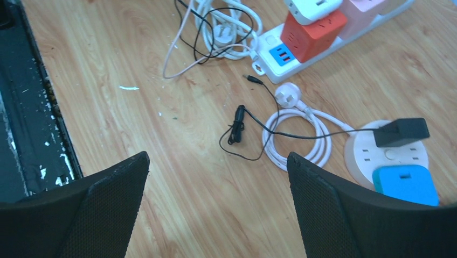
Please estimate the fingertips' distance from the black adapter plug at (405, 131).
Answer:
0.251 m
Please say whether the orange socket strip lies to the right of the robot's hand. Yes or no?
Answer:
yes
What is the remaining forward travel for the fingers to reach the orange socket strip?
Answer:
0.211 m
